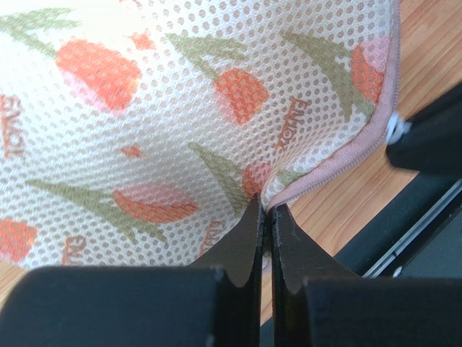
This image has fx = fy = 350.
sideways alignment to the tulip pouch (cm; positive means right): -4.2
TCP to the tulip pouch along tool axis (cm): 1.6
